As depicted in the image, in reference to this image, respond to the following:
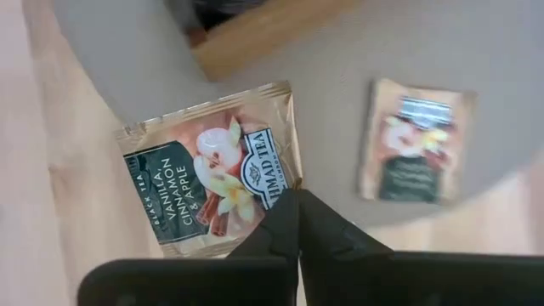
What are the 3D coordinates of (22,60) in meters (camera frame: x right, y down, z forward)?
(-0.136, -0.052, 0.151)

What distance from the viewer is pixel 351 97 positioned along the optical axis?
172 mm

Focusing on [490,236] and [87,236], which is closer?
[87,236]

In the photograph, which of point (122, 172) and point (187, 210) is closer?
point (187, 210)

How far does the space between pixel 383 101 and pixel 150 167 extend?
141 millimetres

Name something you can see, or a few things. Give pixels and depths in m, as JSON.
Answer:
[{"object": "beige tea sachet", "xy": [213, 180], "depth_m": 0.119}]

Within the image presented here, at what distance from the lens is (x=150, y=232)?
163mm

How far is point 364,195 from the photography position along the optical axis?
17.5 cm

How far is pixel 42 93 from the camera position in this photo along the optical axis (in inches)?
6.02

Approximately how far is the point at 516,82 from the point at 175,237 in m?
0.235

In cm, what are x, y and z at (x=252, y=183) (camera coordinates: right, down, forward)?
(-0.8, 1.2, 11.9)

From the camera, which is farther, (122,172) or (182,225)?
(122,172)

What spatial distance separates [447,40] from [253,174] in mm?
160

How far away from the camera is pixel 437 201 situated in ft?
0.593

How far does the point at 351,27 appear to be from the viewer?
0.170 m

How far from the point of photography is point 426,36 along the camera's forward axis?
17.6 centimetres

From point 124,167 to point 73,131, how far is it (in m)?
0.035

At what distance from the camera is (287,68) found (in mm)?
167
